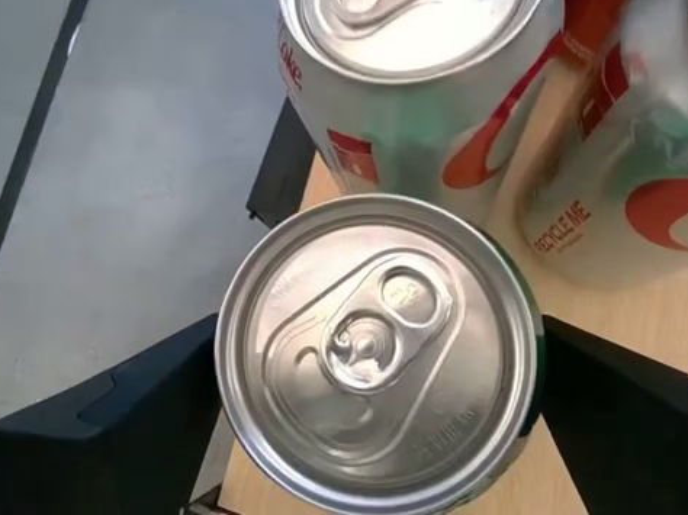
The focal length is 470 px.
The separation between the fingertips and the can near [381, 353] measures 3.0 centimeters.
